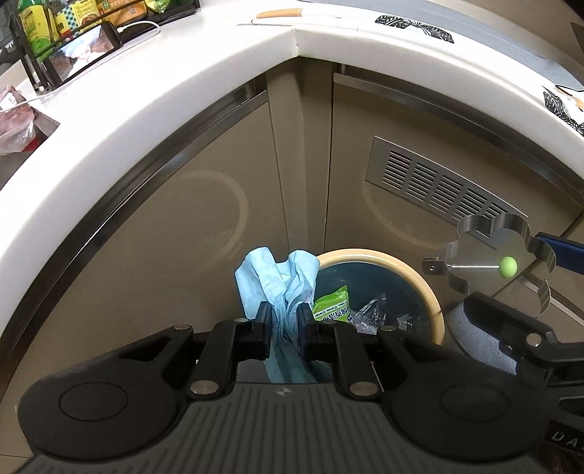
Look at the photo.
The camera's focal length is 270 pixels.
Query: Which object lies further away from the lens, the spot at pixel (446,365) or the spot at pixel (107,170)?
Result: the spot at pixel (107,170)
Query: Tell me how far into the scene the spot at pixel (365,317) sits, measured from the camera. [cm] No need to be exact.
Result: 50 cm
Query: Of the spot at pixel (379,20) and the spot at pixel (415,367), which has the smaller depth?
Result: the spot at pixel (415,367)
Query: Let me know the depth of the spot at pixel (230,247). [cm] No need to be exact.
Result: 36 cm
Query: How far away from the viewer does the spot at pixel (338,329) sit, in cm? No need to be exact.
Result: 10 cm
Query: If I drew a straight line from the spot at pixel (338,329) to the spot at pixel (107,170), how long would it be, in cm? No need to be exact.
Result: 17 cm
